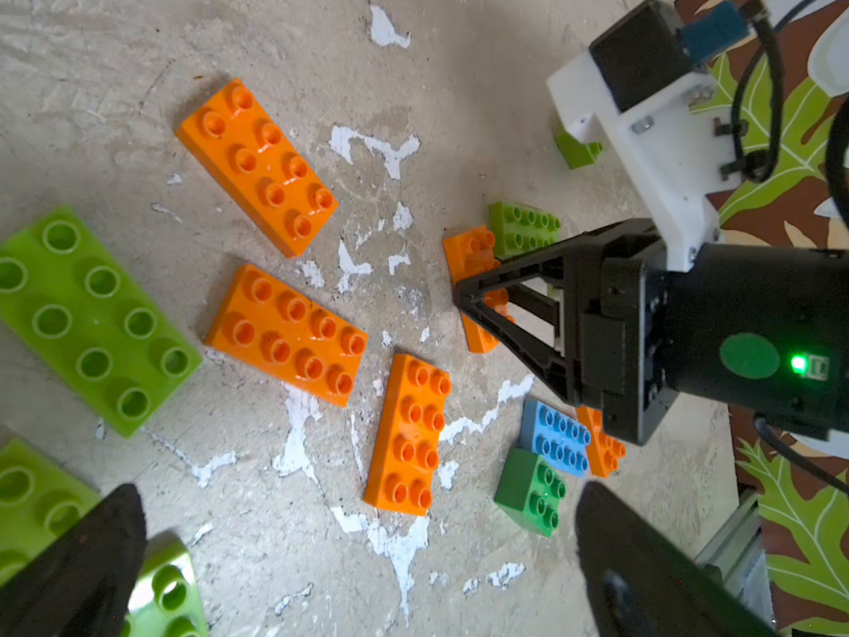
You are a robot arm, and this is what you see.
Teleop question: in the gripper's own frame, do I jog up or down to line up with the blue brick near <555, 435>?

down

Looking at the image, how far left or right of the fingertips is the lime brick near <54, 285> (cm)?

left 8.9 cm

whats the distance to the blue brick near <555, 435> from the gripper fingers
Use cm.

22.7 cm

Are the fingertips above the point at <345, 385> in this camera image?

no

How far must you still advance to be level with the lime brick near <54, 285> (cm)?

4.8 cm

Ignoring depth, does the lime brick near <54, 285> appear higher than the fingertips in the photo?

yes

